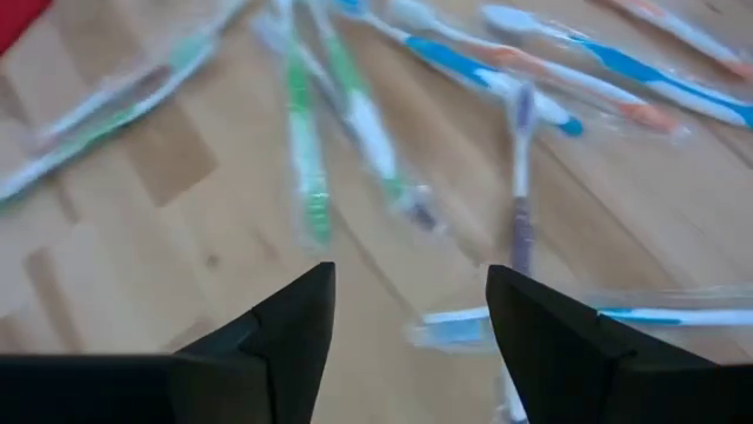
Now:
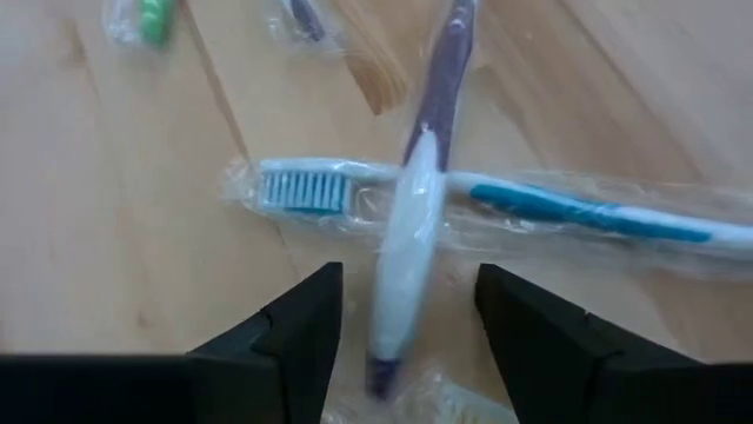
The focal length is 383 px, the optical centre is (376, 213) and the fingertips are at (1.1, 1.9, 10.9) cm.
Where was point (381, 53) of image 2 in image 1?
[474, 232]
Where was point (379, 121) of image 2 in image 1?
[479, 270]
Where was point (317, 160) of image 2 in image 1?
[459, 312]
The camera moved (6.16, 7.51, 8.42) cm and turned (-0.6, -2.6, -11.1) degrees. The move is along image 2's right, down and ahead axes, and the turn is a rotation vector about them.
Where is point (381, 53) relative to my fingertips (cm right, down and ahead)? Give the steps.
Same point in image 1: (474, 232)
Lens distortion: small
With the camera's turn undone = (474, 232) rotated by (0.6, 2.6, 11.1) degrees = (487, 249)
Disparity in y = 249 − 53 = 196 px
Pixels from centre = 249 − 213 = 36 px
Depth = (focal length × move down − pixels from centre × move ahead) ÷ disparity = (383 × 7.51 − 36 × 8.42) ÷ 196 = (2876.33 − 303.12) ÷ 196 = 2573.21 ÷ 196 = 13.1 cm
Right of the camera = (x − centre x) × depth ÷ focal length = (381 − 376) × 13.1 ÷ 383 = 0.2 cm
Down from the camera = (y − centre y) × depth ÷ focal length = (53 − 213) × 13.1 ÷ 383 = -5.5 cm
From the fingertips = (right, down, depth) − fingertips = (0.2, -5.5, 13.1) − (1.1, 1.9, 10.9) = (-0.9, -7.4, 2.2) cm
Between the fingers? no
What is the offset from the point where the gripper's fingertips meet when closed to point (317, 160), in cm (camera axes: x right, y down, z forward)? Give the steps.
Same point in image 1: (459, 312)
Lens distortion: small
With the camera's turn undone = (459, 312) rotated by (0.6, 2.6, 11.1) degrees = (457, 325)
Disparity in y = 325 − 160 = 165 px
Pixels from centre = 325 − 213 = 112 px
Depth = (focal length × move down − pixels from centre × move ahead) ÷ disparity = (383 × 7.51 − 112 × 8.42) ÷ 165 = (2876.33 − 943.04) ÷ 165 = 1933.29 ÷ 165 = 11.7 cm
Right of the camera = (x − centre x) × depth ÷ focal length = (317 − 376) × 11.7 ÷ 383 = -1.8 cm
Down from the camera = (y − centre y) × depth ÷ focal length = (160 − 213) × 11.7 ÷ 383 = -1.6 cm
From the fingertips = (right, down, depth) − fingertips = (-1.8, -1.6, 11.7) − (1.1, 1.9, 10.9) = (-2.9, -3.5, 0.8) cm
Between the fingers? no
